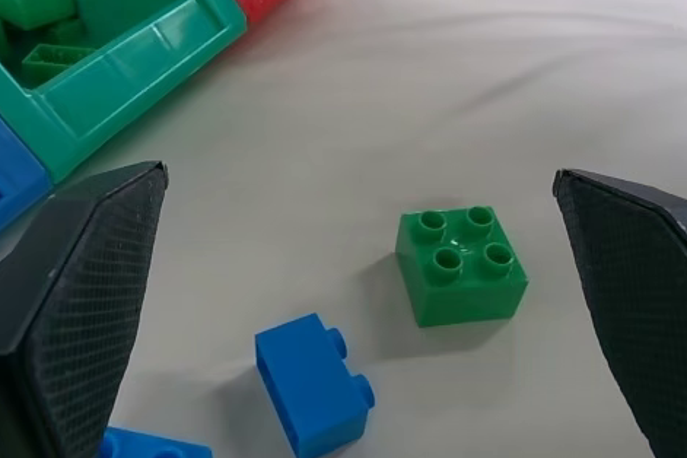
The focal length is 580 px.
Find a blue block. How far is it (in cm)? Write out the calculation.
Position in the image: (320, 401)
Opposite edges: (291, 323), (342, 444)
Apparent span = √((342 - 291)² + (444 - 323)²) = 131 px
Real span ≈ 3.4 cm
Depth = focal length × real span / apparent span = 580 × 3.4 / 131 = 15.1 cm
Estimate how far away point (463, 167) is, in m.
0.230
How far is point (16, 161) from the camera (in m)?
0.184
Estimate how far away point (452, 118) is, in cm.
25.6
